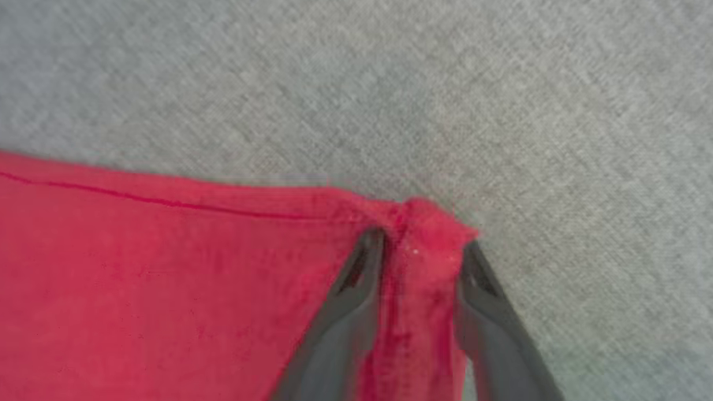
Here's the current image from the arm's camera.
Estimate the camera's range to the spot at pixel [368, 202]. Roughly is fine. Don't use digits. Nine centimetres.
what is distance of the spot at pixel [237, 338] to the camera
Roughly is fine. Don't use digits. Ten centimetres.
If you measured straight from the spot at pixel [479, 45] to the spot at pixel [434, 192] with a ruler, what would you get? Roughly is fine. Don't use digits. Four centimetres.
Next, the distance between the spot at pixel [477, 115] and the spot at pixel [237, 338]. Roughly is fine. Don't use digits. Eight centimetres.
